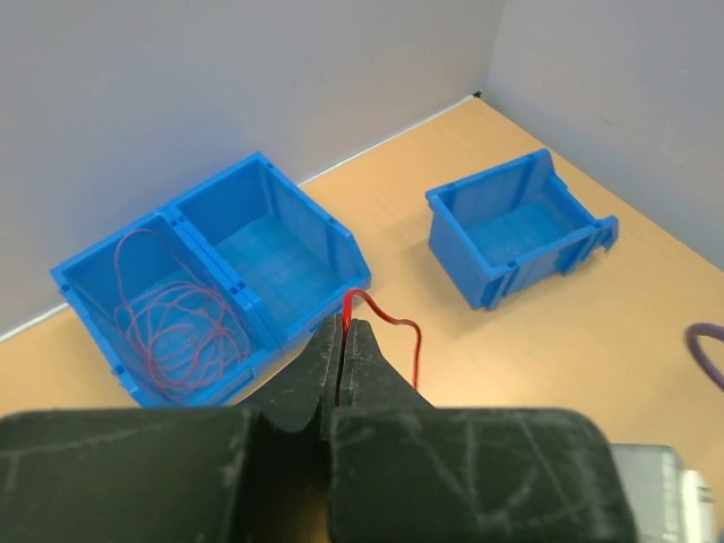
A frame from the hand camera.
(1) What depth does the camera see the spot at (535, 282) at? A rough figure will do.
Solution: 64 cm
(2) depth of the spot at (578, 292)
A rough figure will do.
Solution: 64 cm
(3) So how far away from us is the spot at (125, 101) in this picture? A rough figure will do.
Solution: 48 cm
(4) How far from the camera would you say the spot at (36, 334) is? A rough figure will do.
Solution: 59 cm
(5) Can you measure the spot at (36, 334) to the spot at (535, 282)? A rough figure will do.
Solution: 70 cm
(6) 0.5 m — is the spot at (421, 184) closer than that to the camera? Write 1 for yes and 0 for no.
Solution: 0
